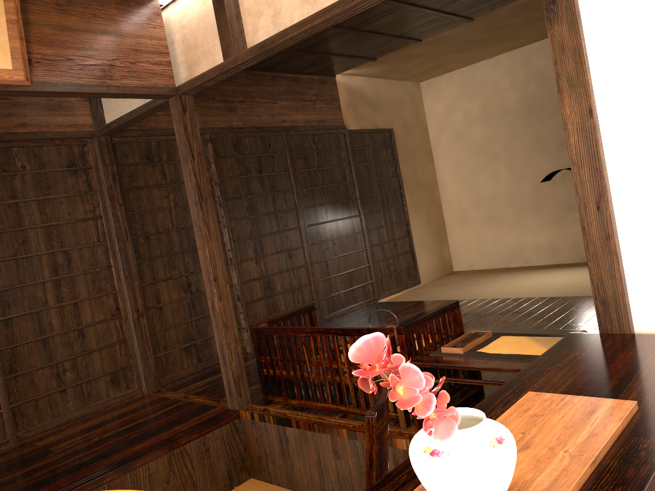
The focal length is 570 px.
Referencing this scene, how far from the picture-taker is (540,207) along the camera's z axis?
6898mm

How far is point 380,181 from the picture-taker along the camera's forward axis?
688 cm

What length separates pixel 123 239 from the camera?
436cm

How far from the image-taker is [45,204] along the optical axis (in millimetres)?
4043

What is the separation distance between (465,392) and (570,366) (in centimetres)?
151

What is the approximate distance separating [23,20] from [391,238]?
479cm

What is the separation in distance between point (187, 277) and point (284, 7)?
2630 millimetres

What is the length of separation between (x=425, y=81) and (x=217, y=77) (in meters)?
4.98

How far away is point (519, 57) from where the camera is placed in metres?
6.81

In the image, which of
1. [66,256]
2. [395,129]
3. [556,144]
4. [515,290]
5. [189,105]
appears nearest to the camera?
[189,105]

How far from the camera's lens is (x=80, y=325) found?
13.5 feet

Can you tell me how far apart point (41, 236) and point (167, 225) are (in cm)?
100

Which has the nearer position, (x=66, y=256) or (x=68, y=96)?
(x=68, y=96)

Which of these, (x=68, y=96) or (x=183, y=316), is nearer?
(x=68, y=96)

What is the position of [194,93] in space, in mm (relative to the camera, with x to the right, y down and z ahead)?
(-826, -847, 3528)

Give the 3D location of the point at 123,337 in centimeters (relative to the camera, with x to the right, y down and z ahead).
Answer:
(-156, 83, 435)

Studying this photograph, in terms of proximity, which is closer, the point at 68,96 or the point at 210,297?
the point at 68,96

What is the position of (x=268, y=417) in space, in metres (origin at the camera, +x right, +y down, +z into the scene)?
(-0.35, 1.11, 3.36)

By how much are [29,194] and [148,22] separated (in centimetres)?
153

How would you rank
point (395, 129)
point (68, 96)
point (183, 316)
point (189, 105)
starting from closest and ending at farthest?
point (68, 96), point (189, 105), point (183, 316), point (395, 129)

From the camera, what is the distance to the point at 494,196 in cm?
728

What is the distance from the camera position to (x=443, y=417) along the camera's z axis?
94 centimetres

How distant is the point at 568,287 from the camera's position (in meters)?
5.55
